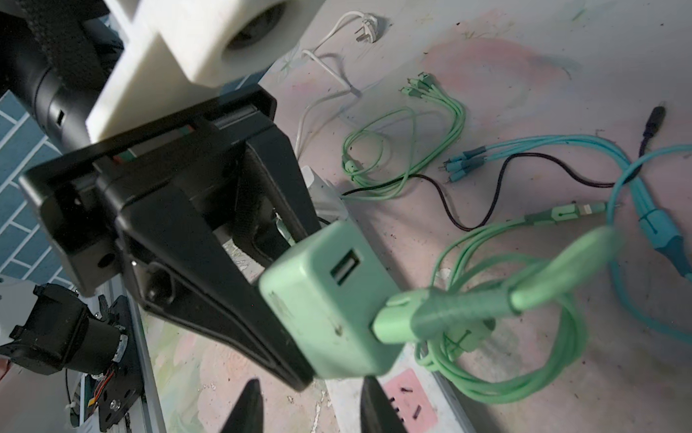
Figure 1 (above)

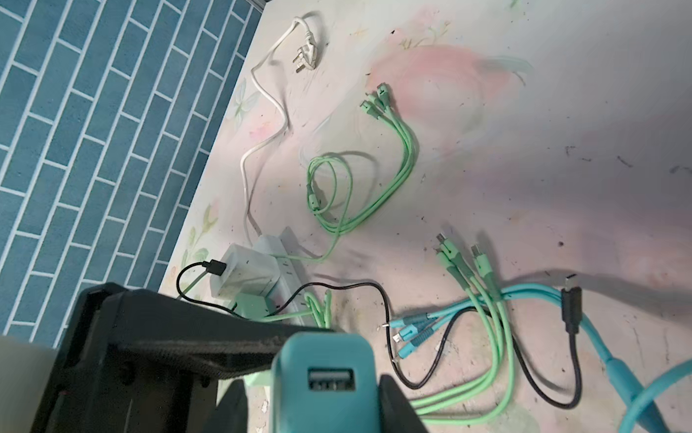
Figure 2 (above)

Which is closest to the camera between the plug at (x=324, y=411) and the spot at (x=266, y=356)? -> The plug at (x=324, y=411), it seems.
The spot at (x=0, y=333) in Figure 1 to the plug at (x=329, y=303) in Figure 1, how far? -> Close to 44.4 centimetres.
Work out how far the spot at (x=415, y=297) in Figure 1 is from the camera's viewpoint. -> 8.9 centimetres.
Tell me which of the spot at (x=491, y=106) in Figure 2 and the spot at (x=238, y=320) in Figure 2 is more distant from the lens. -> Farther: the spot at (x=491, y=106) in Figure 2
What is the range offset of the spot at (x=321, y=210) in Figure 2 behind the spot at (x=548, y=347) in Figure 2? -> My estimate is 15.9 centimetres.
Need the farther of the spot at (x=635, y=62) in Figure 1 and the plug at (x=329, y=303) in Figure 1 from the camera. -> the spot at (x=635, y=62) in Figure 1
